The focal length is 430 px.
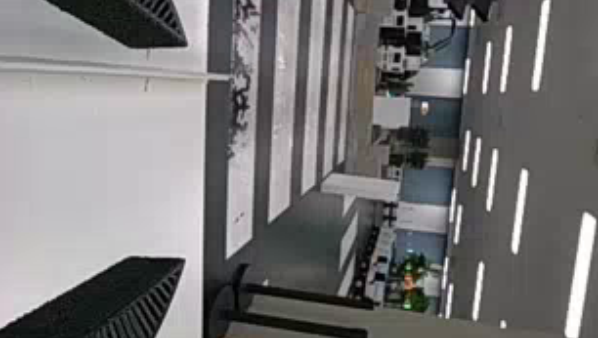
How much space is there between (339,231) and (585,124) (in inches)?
152.52

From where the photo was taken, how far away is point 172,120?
0.557 metres

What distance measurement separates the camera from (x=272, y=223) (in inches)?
135.02

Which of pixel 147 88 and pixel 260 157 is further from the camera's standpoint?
pixel 260 157

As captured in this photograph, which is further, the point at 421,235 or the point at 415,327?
the point at 421,235

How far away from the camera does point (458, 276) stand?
10.978m

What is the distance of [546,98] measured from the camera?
5218mm

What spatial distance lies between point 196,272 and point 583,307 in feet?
13.604

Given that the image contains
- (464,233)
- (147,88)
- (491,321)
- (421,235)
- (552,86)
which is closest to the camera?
(147,88)

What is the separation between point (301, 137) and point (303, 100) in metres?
0.351

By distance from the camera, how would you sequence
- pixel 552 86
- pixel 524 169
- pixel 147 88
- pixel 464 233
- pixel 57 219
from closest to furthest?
pixel 57 219 → pixel 147 88 → pixel 552 86 → pixel 524 169 → pixel 464 233

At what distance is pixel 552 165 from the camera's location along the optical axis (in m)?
4.792

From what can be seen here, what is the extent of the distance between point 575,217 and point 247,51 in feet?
11.670

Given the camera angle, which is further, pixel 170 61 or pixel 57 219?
pixel 170 61

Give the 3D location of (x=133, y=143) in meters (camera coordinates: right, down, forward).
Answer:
(-0.183, -0.029, 0.488)

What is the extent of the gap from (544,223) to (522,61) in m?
2.962

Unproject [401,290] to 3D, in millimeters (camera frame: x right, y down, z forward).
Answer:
(2543, 2991, 10389)

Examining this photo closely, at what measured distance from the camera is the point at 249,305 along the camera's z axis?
2.981 m

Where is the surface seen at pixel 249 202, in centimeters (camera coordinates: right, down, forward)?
(-32.6, 22.0, 288.3)

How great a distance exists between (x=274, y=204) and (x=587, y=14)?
3.729 metres

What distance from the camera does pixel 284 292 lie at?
111.79 inches

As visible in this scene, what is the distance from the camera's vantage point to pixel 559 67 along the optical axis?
475.7cm

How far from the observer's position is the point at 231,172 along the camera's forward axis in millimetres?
2558
